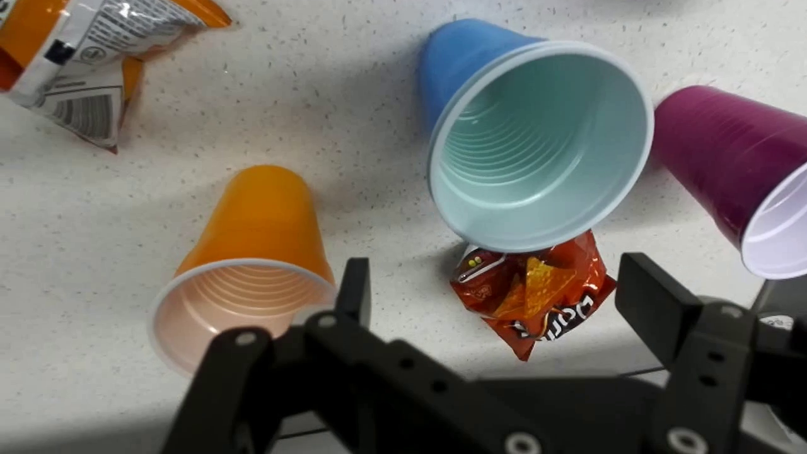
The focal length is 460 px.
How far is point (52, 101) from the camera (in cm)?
20.8
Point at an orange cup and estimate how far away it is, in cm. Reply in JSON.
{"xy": [261, 250], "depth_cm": 19.7}
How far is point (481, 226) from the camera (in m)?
0.210
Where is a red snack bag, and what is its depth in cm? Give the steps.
Location: (536, 291)
Opposite edges: (481, 315), (594, 239)
Apparent size = sqrt((594 - 481)^2 + (315 - 239)^2) = 136 px
Real size ≈ 10.0 cm
Distance from the camera = focal length * real size / apparent size = 460 * 10.0 / 136 = 33.8 cm
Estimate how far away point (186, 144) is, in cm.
28.2
